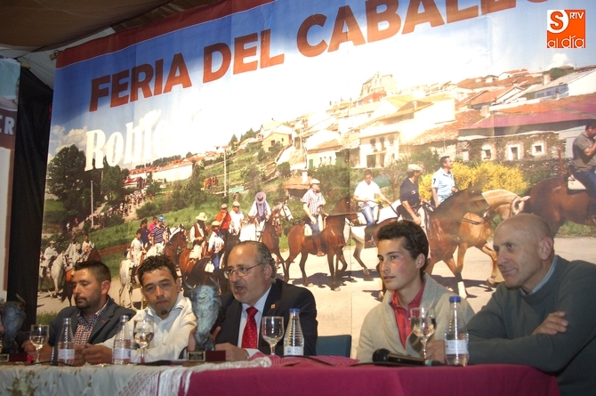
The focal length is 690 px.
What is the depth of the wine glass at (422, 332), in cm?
202.0
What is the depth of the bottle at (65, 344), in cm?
279.0
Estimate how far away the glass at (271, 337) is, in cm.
230.0
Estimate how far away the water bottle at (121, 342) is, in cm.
269.0
